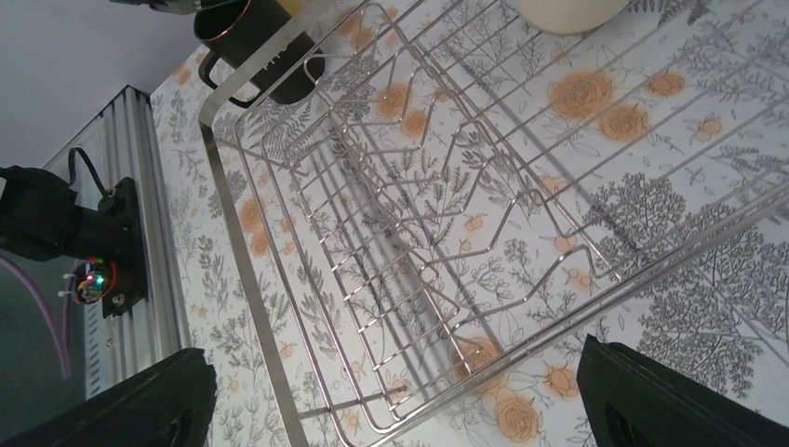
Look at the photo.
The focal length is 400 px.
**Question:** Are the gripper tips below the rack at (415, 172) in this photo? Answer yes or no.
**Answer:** yes

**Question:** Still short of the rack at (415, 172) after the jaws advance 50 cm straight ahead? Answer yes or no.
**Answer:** no

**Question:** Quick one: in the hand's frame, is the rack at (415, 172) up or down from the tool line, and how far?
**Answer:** down: 3.8 cm

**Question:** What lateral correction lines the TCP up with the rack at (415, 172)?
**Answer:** right: 0.8 cm

